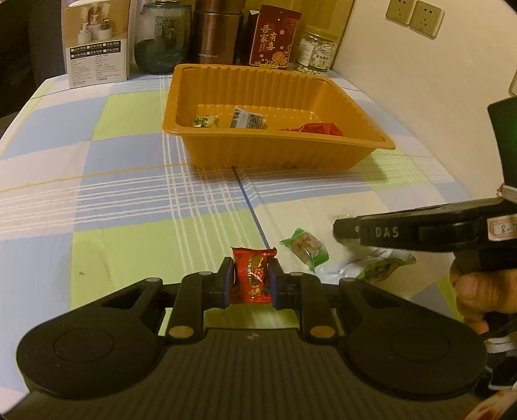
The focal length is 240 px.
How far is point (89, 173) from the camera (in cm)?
22.8
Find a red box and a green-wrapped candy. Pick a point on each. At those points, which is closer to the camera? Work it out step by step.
Red box: pixel (275, 37), depth ≈ 46.9 cm
Green-wrapped candy: pixel (305, 248), depth ≈ 20.2 cm
Depths: 20.2 < 46.9
Answer: green-wrapped candy
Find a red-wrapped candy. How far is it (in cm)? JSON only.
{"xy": [252, 275], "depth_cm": 14.3}
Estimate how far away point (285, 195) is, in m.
0.261
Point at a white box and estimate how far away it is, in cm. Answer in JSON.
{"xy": [97, 42], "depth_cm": 30.6}
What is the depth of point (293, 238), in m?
0.218
